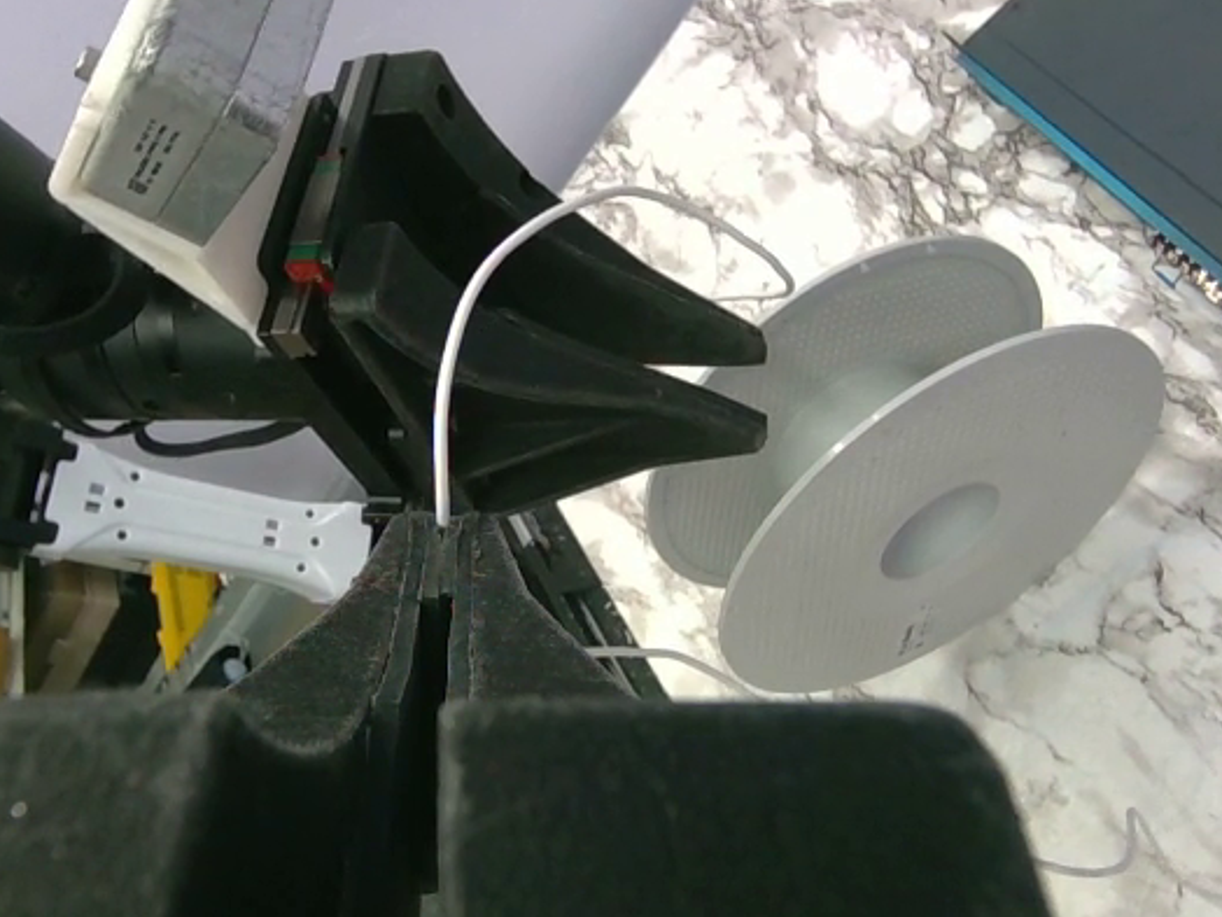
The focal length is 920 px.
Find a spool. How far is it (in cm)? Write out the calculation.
Position in the image: (952, 439)
Opposite edges: (720, 613), (1039, 325)
Size in the image = √((1039 − 720)² + (613 − 325)²) = 430 px
Physical size ≈ 14.7 cm
Depth = focal length × physical size ÷ size in the image = 920 × 14.7 ÷ 430 = 31.5 cm
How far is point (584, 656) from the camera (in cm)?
8.5
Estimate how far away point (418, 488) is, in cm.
24.1
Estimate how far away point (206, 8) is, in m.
0.141
